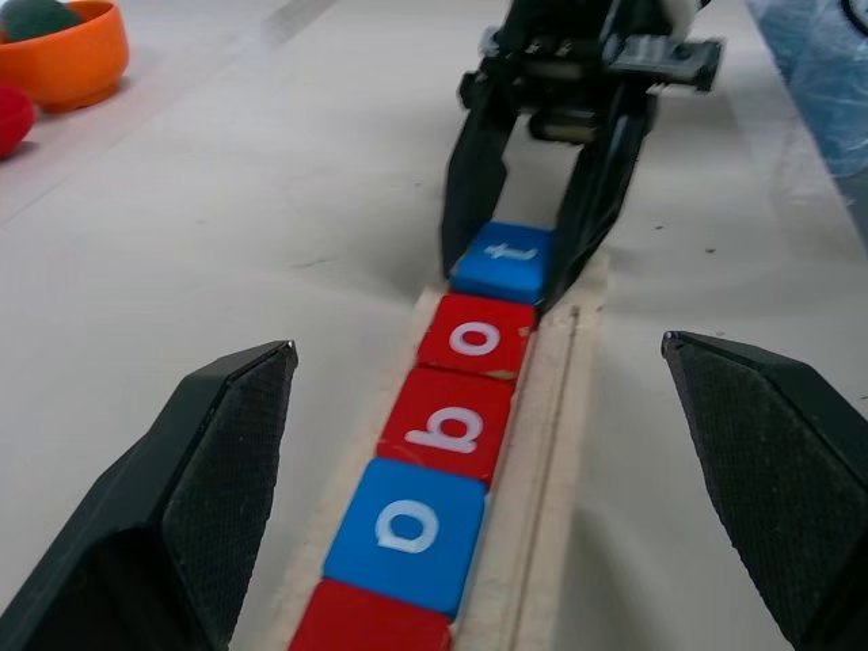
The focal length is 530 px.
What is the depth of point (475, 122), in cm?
18.0
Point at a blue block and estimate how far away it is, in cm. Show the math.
Position in the image: (404, 541)
Endpoints: (388, 595), (429, 469)
Apparent span = sqrt((429 - 388)**2 + (595 - 469)**2) = 133 px
Real span ~ 2.9 cm
Depth = focal length * real span / apparent span = 530 * 2.9 / 133 = 11.6 cm
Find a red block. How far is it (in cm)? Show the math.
Position in the image: (345, 617)
Endpoints: (304, 615), (440, 615)
Apparent span = 440 - 304 = 136 px
Real span ~ 2.8 cm
Depth = focal length * real span / apparent span = 530 * 2.8 / 136 = 10.9 cm
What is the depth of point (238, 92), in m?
0.36
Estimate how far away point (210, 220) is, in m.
0.24
